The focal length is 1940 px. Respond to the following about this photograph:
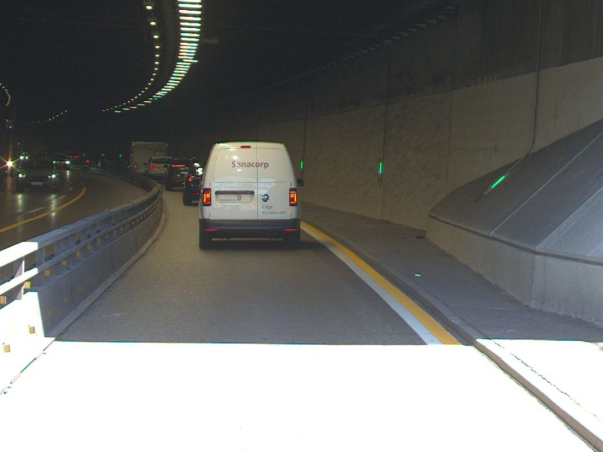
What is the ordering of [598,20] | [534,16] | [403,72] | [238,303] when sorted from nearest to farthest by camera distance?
[238,303] < [598,20] < [534,16] < [403,72]

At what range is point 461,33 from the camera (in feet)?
135

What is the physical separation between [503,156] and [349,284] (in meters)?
12.1

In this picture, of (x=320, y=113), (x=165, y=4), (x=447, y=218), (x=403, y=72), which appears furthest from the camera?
(x=320, y=113)

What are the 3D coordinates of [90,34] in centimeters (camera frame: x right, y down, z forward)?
(-645, -580, 5900)

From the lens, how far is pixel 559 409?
12251 mm

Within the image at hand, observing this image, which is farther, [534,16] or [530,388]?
[534,16]

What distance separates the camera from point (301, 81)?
256ft

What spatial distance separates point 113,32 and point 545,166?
3037 cm

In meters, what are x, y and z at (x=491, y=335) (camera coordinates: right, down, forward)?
(1.64, 0.93, 16.69)

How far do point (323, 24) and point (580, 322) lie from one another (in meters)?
32.0

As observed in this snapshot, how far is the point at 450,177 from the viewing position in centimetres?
4122

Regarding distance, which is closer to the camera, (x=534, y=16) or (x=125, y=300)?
(x=125, y=300)

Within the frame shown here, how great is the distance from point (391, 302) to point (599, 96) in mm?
8503

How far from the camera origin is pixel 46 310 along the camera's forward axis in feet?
49.4

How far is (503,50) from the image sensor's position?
35.9 meters

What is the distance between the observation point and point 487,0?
37.8 meters

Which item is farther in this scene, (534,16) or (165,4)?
(165,4)

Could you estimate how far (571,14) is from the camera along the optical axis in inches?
1185

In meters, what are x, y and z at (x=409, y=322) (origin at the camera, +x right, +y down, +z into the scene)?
(1.02, 0.90, 18.27)

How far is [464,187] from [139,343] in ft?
79.0

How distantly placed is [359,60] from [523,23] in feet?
84.3

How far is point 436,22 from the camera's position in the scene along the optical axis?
142 feet
